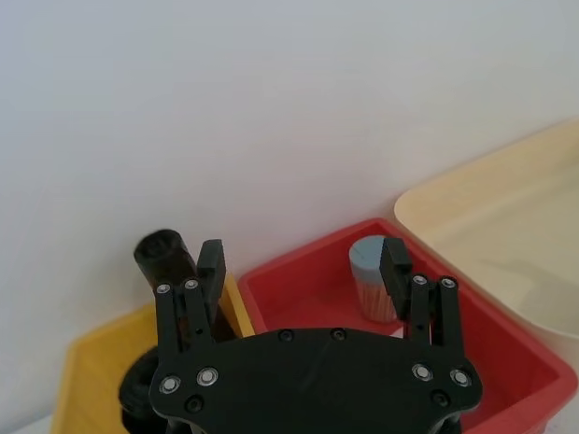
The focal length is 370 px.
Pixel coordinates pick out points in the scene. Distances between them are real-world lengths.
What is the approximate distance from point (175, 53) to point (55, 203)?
168mm

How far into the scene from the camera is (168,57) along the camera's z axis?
0.295 meters

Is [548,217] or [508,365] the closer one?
[508,365]

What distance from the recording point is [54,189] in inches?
12.45

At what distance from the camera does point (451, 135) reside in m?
0.446

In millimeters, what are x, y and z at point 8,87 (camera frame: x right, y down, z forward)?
(-206, -95, 268)

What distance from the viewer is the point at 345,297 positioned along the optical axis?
445 millimetres

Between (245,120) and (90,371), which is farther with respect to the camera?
(90,371)

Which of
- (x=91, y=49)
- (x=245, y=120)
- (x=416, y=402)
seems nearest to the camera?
(x=416, y=402)

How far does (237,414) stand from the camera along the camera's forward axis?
9.7 centimetres

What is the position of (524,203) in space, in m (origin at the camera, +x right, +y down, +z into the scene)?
(0.326, -0.018, 0.504)

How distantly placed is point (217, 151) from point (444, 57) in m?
0.265

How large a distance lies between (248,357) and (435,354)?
5.7cm

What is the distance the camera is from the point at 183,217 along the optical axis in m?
0.370

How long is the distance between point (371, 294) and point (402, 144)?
0.176m

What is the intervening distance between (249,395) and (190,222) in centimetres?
29.2

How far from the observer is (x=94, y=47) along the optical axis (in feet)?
0.899

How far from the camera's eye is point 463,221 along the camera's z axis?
483 millimetres

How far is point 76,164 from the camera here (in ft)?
1.021

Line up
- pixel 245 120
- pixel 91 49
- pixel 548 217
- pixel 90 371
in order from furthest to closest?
pixel 548 217 > pixel 90 371 > pixel 245 120 > pixel 91 49

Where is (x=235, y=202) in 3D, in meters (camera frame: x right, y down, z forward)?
(-0.055, -0.015, 0.379)

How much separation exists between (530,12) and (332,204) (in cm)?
31.0
